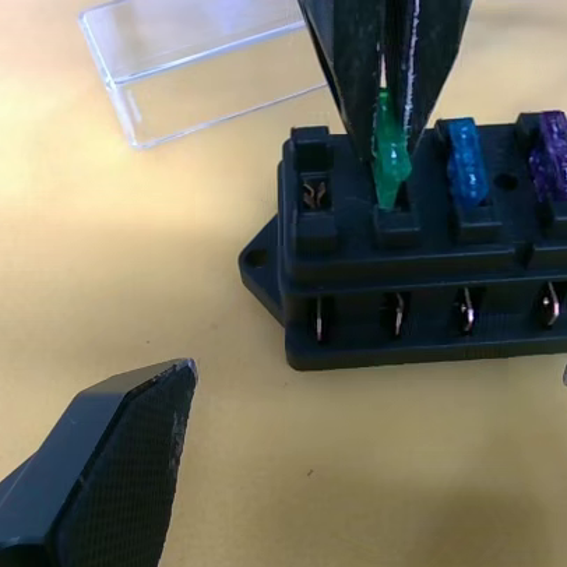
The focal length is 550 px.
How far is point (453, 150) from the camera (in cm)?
11.5
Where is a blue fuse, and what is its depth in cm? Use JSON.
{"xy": [467, 175], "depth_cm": 11.1}
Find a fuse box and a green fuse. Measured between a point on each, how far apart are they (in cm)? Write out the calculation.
Fuse box: at (545, 233), depth ≈ 11.2 cm
Green fuse: at (393, 166), depth ≈ 9.9 cm
Offset in the image plane ≈ 3.4 cm
Depth offset = 11.2 - 9.9 = 1.3 cm
Total distance = √(offset in the image plane² + depth offset²) = √(3.4² + 1.3²) = 3.6 cm
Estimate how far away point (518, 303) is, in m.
0.123
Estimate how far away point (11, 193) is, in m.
0.161
